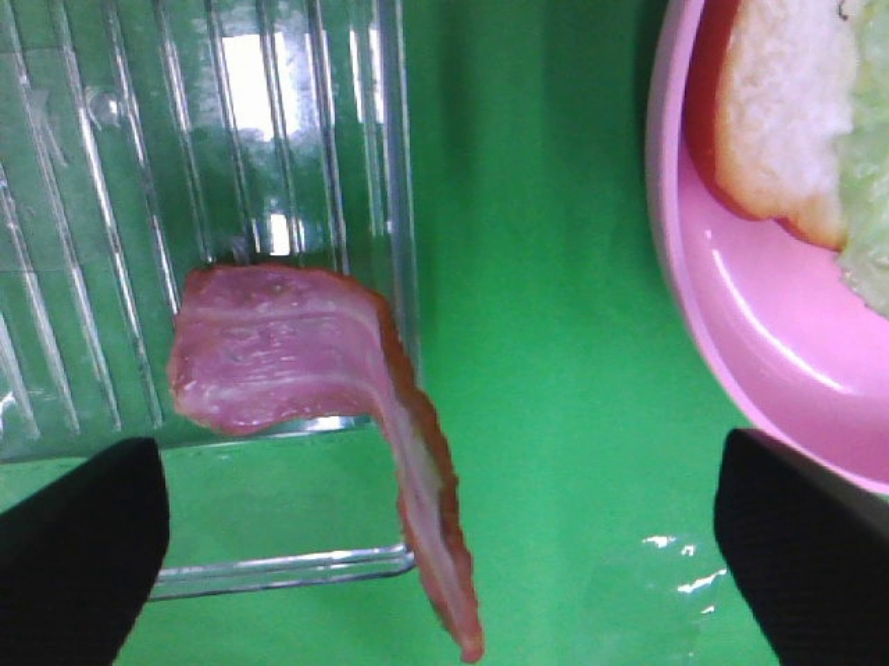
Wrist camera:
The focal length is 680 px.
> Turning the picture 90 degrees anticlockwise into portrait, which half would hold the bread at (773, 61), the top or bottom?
top
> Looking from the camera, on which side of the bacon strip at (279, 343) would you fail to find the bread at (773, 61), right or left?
left
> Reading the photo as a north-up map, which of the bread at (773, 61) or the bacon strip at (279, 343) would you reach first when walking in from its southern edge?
the bacon strip
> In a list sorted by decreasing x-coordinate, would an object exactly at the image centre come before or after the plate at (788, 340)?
after
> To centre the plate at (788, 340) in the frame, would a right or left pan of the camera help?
right
